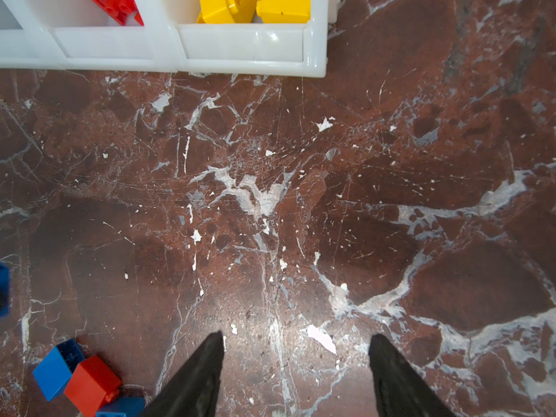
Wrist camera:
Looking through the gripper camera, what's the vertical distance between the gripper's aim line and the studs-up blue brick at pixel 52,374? Just 14.1 centimetres down.
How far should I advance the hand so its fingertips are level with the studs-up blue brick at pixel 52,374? Approximately 7.2 centimetres.
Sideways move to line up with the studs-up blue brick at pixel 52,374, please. Just about 22.4 centimetres to the left.
